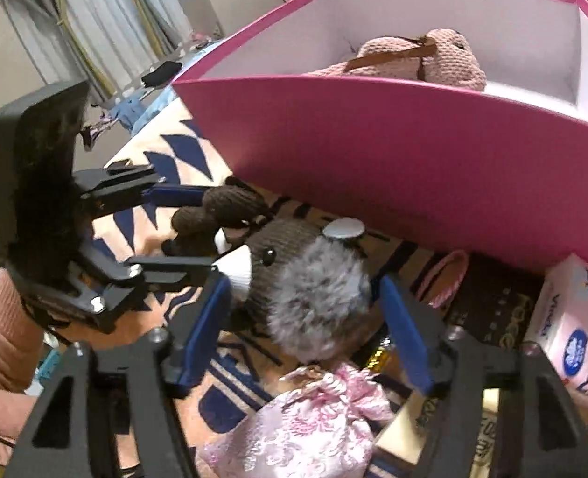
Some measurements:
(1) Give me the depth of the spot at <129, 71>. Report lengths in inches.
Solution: About 72.8 inches from the camera.
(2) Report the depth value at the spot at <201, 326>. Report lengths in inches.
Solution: Approximately 3.3 inches.
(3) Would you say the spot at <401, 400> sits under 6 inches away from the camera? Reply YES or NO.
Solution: YES
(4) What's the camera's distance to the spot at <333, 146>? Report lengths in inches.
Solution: 5.2 inches or so.
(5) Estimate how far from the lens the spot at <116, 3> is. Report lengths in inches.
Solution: Maybe 55.6 inches.
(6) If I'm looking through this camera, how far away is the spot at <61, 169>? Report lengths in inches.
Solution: Approximately 5.3 inches.
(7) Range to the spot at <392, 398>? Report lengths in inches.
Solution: Roughly 4.6 inches from the viewpoint.
